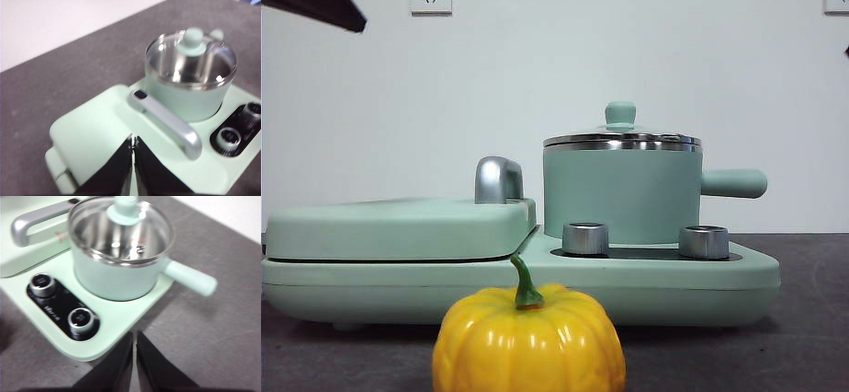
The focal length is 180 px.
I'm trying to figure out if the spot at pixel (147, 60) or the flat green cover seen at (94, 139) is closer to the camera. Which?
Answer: The flat green cover seen at (94, 139)
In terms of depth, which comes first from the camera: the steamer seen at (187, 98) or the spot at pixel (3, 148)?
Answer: The steamer seen at (187, 98)
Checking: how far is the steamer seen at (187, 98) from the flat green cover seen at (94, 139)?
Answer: 161 mm
